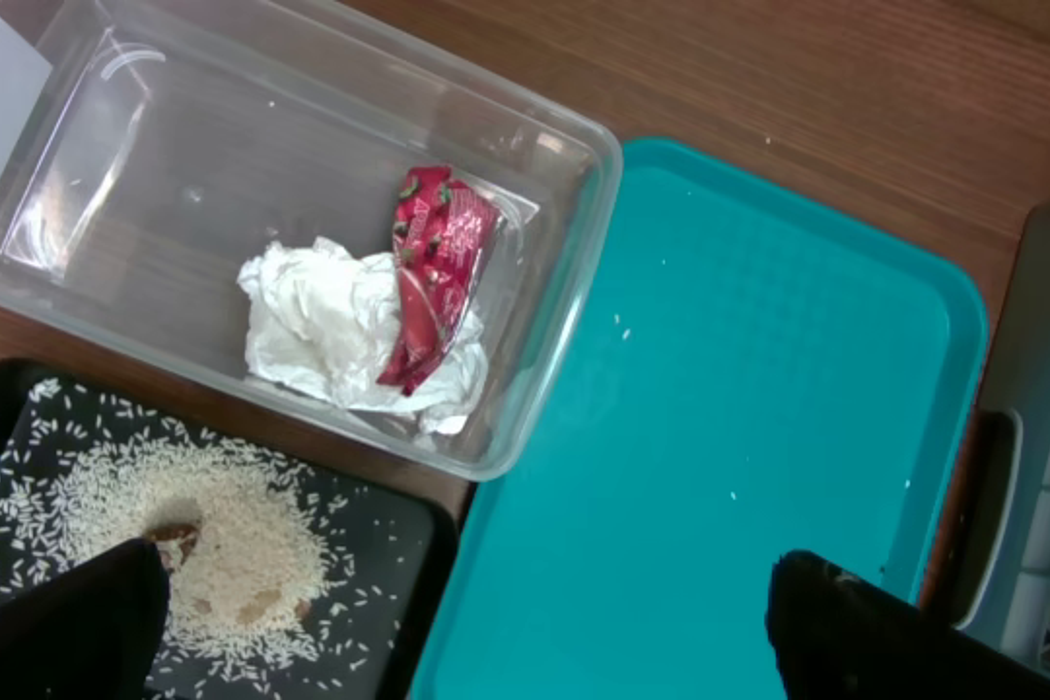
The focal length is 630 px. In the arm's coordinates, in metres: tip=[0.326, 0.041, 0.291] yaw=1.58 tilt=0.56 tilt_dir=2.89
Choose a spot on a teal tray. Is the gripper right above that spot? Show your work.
Teal tray: at (747, 436)
Going straight down, the gripper lands at: (395, 453)
Error right in the image ~ 0.234 m
Error up in the image ~ 0.006 m
Image right, in the arm's axes = (cos(yaw), sin(yaw)) = (cos(1.58), sin(1.58)) = (-0.009, 1.000)
Image up, in the arm's axes = (-sin(yaw), cos(yaw)) = (-1.000, -0.009)
Move = error right * image right + error up * image up = 0.234 * (-0.009, 1.000) + 0.006 * (-1.000, -0.009) = (-0.008, 0.234) m
Goal = tip + move = (0.326, 0.041) + (-0.008, 0.234) = (0.318, 0.275) m
Length of the move = sqrt((-0.008)**2 + 0.234**2) = 0.234 m
Lined up (within 0.02 m)? 0.234 >= 0.02, so no
